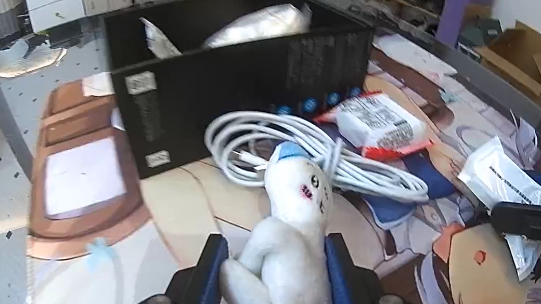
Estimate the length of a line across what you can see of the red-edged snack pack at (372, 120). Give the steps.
Actual size ≈ 5.9 cm
Edge pixels: (346, 99), (411, 153)
Size in the image = √((411 - 346)² + (153 - 99)²) = 85 px
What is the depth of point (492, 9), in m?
1.220
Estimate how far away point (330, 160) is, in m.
0.165
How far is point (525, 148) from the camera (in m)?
0.237
